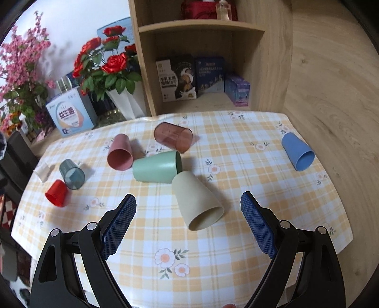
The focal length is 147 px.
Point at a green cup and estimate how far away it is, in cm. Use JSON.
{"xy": [156, 167], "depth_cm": 30.2}
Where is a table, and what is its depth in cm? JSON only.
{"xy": [249, 239], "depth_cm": 22.9}
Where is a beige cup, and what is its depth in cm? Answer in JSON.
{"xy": [197, 200], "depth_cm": 23.3}
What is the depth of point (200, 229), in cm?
25.5
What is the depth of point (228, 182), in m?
0.327
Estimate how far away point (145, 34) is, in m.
0.380
